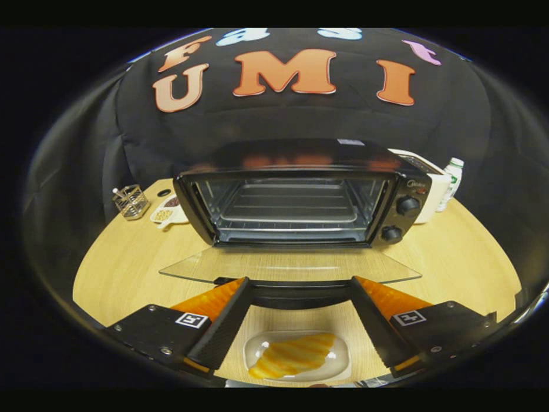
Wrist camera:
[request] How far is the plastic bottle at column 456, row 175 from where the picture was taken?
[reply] I'd say 32.8cm.
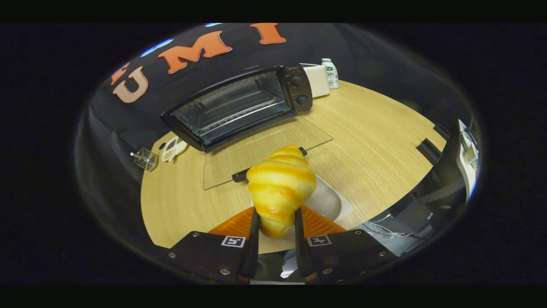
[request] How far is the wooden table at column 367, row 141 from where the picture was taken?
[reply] I'd say 27.9cm.
